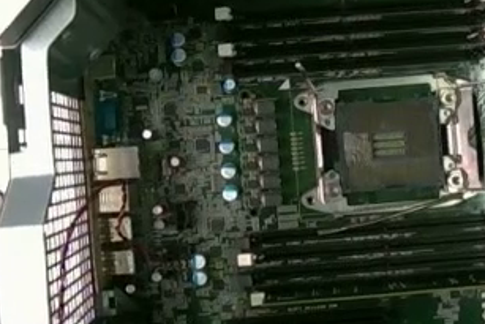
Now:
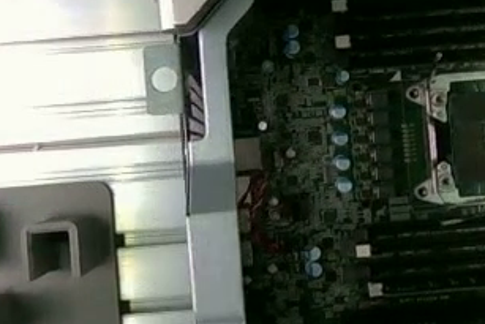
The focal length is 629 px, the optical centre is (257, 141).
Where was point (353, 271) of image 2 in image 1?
[236, 279]
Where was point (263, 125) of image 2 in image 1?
[147, 134]
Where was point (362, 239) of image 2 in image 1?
[244, 248]
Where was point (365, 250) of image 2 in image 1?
[246, 259]
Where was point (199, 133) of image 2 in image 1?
[21, 146]
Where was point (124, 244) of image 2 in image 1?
hidden
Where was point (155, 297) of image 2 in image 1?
hidden
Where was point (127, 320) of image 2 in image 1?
out of view
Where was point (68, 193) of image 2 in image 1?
out of view
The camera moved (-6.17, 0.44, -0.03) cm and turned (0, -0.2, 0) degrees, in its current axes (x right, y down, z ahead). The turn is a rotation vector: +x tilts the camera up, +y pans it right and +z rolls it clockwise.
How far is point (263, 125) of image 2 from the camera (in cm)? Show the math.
Match in image 1: (147, 134)
Lens distortion: small
With the camera's turn undone = (147, 134) rotated by (0, 0.2, 0) degrees = (149, 134)
Disparity in x = 149 - 263 = -114 px
Pixels from centre = 149 - 257 = -108 px
Depth = (focal length · move right - pixels from centre · move ahead) / disparity = (629 · (-6.17) - (-108) · (-0.03)) / (-114) = (-3880.93 - 3.24) / (-114) = -3884.17 / (-114) = 34.1 cm
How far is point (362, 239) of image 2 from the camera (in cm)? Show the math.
Match in image 1: (244, 248)
Lens distortion: small
With the camera's turn undone = (244, 248) rotated by (0, 0.2, 0) degrees = (246, 248)
Disparity in x = 246 - 362 = -116 px
Pixels from centre = 246 - 257 = -11 px
Depth = (focal length · move right - pixels from centre · move ahead) / disparity = (629 · (-6.17) - (-11) · (-0.03)) / (-116) = (-3880.93 - 0.33) / (-116) = -3881.26 / (-116) = 33.5 cm
